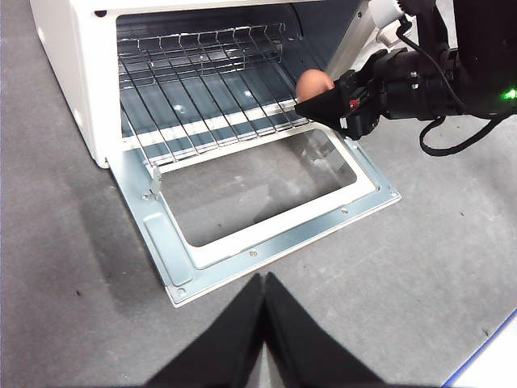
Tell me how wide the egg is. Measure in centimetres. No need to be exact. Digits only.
4
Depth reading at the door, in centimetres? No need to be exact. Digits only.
37
